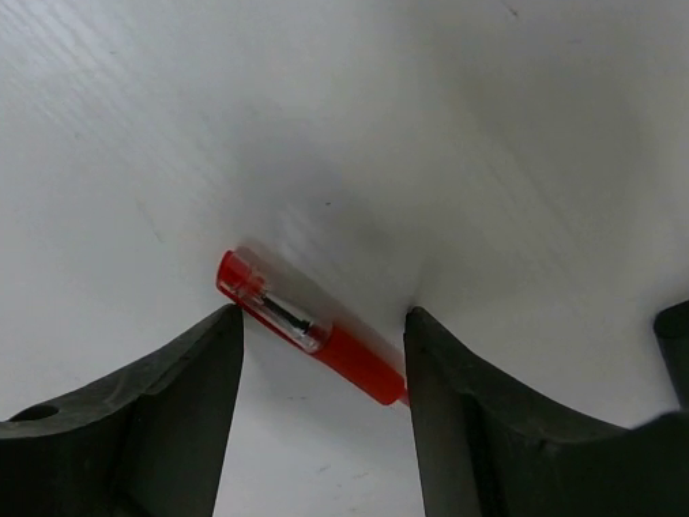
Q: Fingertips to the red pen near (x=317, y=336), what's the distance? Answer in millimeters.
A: 6 millimeters
